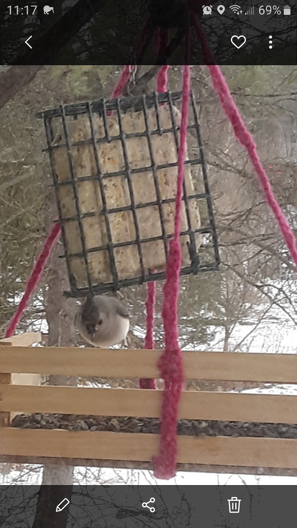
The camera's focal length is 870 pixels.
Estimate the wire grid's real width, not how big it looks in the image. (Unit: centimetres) around 13.5 centimeters
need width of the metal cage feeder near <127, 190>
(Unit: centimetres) around 13.5 centimeters
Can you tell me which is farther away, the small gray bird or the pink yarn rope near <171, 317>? the small gray bird
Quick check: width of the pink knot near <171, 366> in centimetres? around 1.5 centimeters
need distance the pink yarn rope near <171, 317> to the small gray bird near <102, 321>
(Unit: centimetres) around 14.2 centimeters
